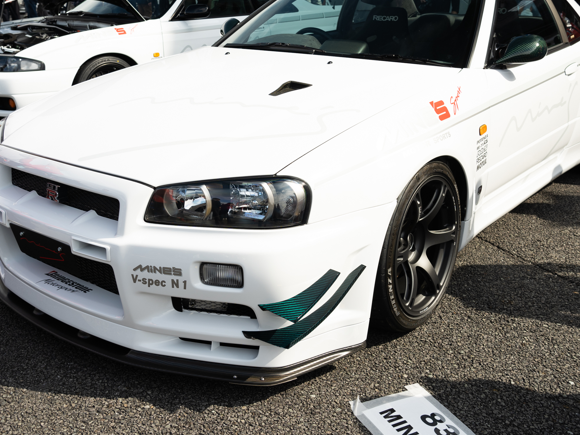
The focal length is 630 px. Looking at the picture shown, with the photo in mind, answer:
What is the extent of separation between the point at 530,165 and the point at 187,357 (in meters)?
2.26

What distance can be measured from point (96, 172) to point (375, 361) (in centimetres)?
127

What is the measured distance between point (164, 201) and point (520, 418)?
1.43 m

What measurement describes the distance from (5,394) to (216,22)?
16.4 ft

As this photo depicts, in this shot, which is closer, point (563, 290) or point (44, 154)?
point (44, 154)

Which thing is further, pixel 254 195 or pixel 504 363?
pixel 504 363

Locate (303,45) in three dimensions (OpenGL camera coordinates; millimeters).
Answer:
(74, 910, -3311)

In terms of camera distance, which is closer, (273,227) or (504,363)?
(273,227)

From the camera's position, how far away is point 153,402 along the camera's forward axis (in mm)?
2281

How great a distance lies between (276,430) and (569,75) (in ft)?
9.10

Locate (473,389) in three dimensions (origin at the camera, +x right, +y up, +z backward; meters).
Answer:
(0.68, -0.64, -2.34)

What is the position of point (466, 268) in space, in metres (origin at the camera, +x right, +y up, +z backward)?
(0.93, -0.27, -3.30)

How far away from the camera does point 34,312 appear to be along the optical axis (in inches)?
101

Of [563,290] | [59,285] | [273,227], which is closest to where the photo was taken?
[273,227]

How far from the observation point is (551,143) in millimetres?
3633

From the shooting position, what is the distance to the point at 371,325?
255cm

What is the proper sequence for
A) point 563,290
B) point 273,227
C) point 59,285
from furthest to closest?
point 563,290 → point 59,285 → point 273,227

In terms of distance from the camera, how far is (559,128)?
368 centimetres

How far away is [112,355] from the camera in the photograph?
7.49 feet

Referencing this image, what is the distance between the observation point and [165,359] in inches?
87.2

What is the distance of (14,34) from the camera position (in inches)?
236

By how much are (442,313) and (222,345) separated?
115 cm

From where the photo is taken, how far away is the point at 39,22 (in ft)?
20.9
